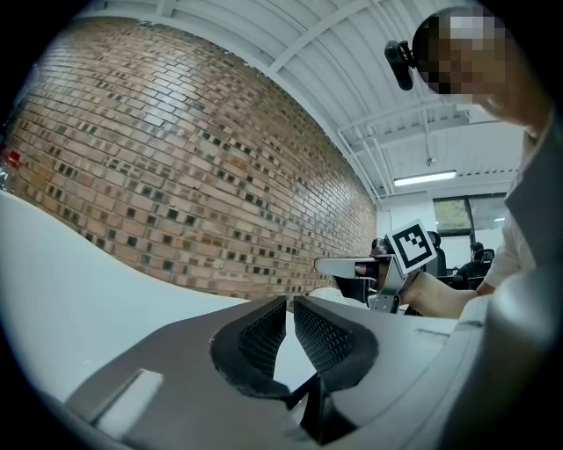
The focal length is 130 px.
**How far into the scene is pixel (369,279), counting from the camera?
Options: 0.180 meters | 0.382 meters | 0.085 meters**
0.180 meters

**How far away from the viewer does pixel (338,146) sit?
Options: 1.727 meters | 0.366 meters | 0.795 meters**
1.727 meters

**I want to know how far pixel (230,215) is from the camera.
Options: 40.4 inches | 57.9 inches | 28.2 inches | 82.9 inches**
28.2 inches

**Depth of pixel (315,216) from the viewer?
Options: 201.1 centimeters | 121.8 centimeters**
121.8 centimeters

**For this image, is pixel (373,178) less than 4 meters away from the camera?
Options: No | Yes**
Yes

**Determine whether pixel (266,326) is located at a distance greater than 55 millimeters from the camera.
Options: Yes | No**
Yes

